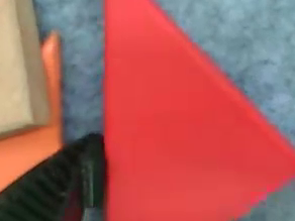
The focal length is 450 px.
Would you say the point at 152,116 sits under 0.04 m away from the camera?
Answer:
No
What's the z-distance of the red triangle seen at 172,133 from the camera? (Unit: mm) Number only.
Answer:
104
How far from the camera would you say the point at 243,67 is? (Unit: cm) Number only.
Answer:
10.8
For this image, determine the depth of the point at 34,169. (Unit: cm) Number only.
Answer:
10.2
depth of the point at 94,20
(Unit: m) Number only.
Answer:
0.102
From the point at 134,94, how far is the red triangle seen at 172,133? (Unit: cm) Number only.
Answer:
1.3
